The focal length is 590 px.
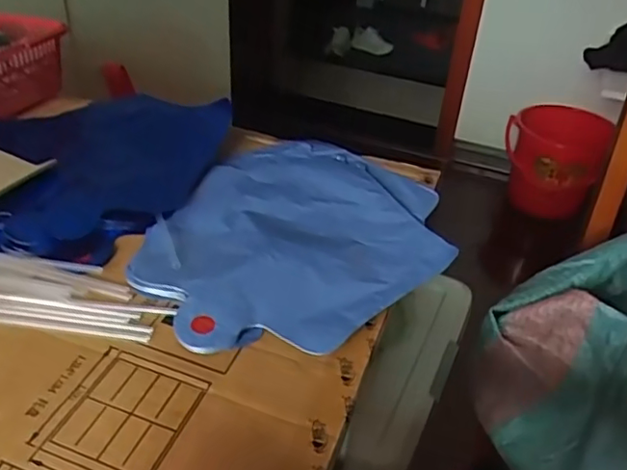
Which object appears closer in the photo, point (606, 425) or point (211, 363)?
point (211, 363)

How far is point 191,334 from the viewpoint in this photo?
0.378 m

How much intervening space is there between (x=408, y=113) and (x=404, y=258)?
2.526m

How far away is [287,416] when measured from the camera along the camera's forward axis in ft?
1.151

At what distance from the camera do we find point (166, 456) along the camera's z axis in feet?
1.065

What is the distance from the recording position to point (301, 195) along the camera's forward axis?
541mm

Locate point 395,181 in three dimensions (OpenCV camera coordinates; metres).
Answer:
(0.079, -0.052, 0.573)

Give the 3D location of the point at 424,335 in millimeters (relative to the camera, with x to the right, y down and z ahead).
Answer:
(173, 157, 922)

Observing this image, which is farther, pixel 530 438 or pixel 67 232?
pixel 530 438

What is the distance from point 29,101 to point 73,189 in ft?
0.706

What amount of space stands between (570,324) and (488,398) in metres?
0.127

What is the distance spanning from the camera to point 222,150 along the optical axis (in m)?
0.585

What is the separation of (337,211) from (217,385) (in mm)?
210

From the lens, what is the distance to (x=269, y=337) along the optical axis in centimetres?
39.3

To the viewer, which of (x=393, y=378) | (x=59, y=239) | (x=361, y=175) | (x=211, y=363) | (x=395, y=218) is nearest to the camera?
(x=211, y=363)

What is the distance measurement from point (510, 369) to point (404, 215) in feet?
0.751

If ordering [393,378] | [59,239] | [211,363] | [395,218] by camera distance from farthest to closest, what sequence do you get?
[393,378] → [395,218] → [59,239] → [211,363]

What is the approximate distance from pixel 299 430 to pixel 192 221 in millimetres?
208

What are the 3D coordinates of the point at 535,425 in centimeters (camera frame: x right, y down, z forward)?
(23.4, 20.1, 62.6)

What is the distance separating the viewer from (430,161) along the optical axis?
2459 mm

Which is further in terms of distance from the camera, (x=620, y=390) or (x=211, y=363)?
(x=620, y=390)

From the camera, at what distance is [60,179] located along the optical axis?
53.1 centimetres

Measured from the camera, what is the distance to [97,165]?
0.555m
